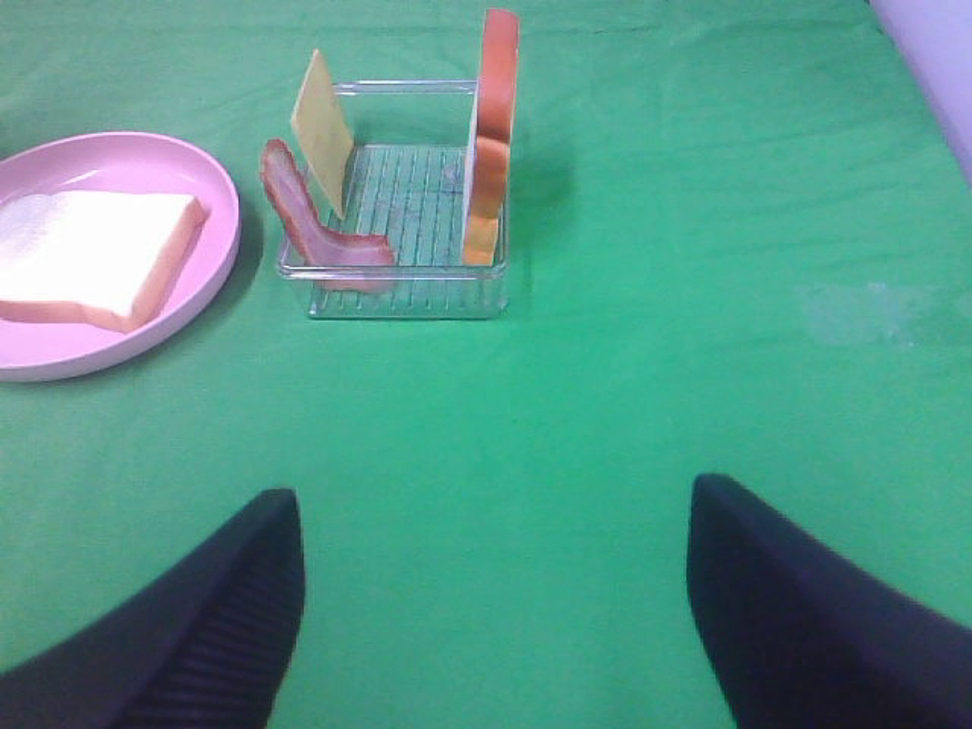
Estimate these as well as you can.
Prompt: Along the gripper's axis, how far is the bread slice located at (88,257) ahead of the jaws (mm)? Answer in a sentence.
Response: The fingertips would come level with the bread slice located at (88,257) after a forward move of 359 mm.

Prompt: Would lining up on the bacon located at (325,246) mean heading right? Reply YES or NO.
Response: NO.

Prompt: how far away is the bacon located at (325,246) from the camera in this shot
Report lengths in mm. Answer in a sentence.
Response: The camera depth at the bacon located at (325,246) is 472 mm.

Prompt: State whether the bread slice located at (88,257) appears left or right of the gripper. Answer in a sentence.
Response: From the hand's current position, the bread slice located at (88,257) is to the left.

